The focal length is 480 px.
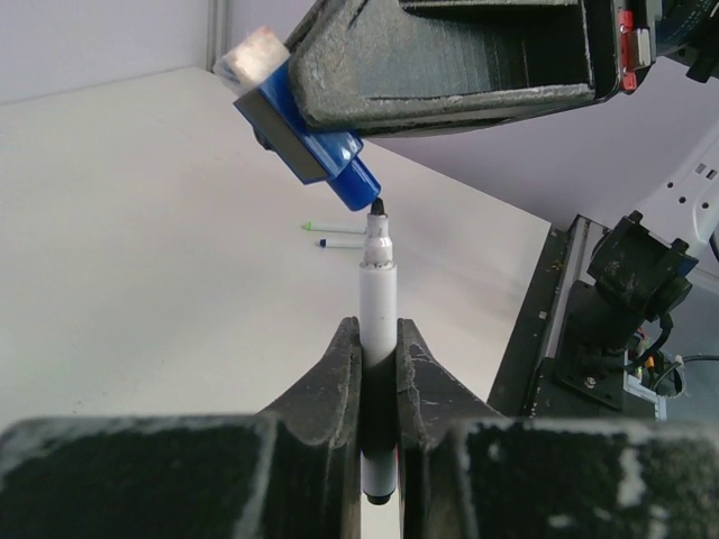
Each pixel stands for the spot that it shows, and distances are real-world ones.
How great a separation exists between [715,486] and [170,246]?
0.524 metres

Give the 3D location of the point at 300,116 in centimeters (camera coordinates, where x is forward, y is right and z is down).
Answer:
(9.4, -1.1, -3.0)

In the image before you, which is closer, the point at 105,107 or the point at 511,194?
the point at 105,107

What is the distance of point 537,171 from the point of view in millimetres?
781

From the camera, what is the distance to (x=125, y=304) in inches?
17.08

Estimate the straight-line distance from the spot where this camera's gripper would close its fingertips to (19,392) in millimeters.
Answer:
327

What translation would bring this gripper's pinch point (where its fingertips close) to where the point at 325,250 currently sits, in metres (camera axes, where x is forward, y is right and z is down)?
(0.411, -0.046, -0.040)

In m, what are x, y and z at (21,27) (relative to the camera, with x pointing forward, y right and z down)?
(0.633, -0.426, -0.307)

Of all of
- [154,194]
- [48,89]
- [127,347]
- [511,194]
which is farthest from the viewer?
[511,194]

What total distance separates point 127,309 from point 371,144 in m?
0.520

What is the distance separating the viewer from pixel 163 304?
0.444m

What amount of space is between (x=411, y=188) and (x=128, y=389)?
1.608 feet

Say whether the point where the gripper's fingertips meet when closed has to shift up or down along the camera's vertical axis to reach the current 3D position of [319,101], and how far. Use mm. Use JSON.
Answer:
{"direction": "up", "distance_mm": 50}

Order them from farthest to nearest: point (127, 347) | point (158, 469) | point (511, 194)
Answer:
point (511, 194) → point (127, 347) → point (158, 469)

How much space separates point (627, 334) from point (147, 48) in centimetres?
83.0

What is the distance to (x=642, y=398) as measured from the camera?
476 millimetres

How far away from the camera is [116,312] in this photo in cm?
42.6

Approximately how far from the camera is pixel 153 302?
1.457 ft

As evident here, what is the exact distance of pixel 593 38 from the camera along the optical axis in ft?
0.397

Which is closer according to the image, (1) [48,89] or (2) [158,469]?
(2) [158,469]

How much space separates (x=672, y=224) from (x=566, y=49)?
1.252 feet

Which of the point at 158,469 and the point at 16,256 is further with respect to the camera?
the point at 16,256

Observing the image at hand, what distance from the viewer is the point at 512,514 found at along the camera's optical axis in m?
0.030

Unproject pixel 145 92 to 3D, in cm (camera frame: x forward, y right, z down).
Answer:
(77.9, -33.6, -27.9)

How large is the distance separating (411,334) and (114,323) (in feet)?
1.200

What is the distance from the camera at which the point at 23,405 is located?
345mm

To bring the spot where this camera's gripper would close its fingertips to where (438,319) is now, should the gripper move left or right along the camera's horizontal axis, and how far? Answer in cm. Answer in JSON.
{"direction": "right", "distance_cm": 7.8}
